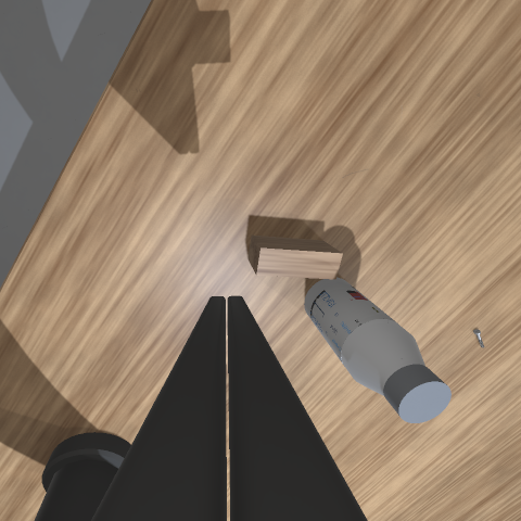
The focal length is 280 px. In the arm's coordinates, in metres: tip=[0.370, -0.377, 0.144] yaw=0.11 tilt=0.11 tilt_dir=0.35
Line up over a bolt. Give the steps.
Bolt: at (479, 337)
Spot straight below the gripper: (210, 232)
Error right in the picture ≈ 0.277 m
Error up in the picture ≈ -0.121 m
Picture right, in the arm's axes = (cos(yaw), sin(yaw)) = (cos(0.11), sin(0.11)) = (0.994, 0.110)
Picture up, in the arm's axes = (-sin(yaw), cos(yaw)) = (-0.110, 0.994)
Move = error right × picture right + error up × picture up = 0.277 × (0.994, 0.110) + (-0.121) × (-0.110, 0.994) = (0.289, -0.090) m
Goal = tip + move = (0.370, -0.377) + (0.289, -0.090) = (0.659, -0.467) m
Distance to move = √(0.289² + (-0.090)²) = 0.303 m
Lined up before the move (within 0.02 m)? 0.303 ≥ 0.02, so no
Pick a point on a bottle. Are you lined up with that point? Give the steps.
Bottle: at (376, 350)
Spot straight below the gripper: (210, 232)
Error right in the picture ≈ 0.095 m
Error up in the picture ≈ -0.054 m
Picture right, in the arm's axes = (cos(yaw), sin(yaw)) = (cos(0.11), sin(0.11)) = (0.994, 0.110)
Picture up, in the arm's axes = (-sin(yaw), cos(yaw)) = (-0.110, 0.994)
Move = error right × picture right + error up × picture up = 0.095 × (0.994, 0.110) + (-0.054) × (-0.110, 0.994) = (0.100, -0.043) m
Goal = tip + move = (0.370, -0.377) + (0.100, -0.043) = (0.470, -0.420) m
Distance to move = √(0.100² + (-0.043)²) = 0.109 m
Lined up (within 0.02 m)? 0.109 ≥ 0.02, so no
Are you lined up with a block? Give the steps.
Block: at (293, 257)
Spot straight below the gripper: (210, 232)
Error right in the picture ≈ 0.058 m
Error up in the picture ≈ -0.012 m
Picture right, in the arm's axes = (cos(yaw), sin(yaw)) = (cos(0.11), sin(0.11)) = (0.994, 0.110)
Picture up, in the arm's axes = (-sin(yaw), cos(yaw)) = (-0.110, 0.994)
Move = error right × picture right + error up × picture up = 0.058 × (0.994, 0.110) + (-0.012) × (-0.110, 0.994) = (0.059, -0.006) m
Goal = tip + move = (0.370, -0.377) + (0.059, -0.006) = (0.429, -0.383) m
Distance to move = √(0.059² + (-0.006)²) = 0.059 m
Lined up (within 0.02 m)? 0.059 ≥ 0.02, so no
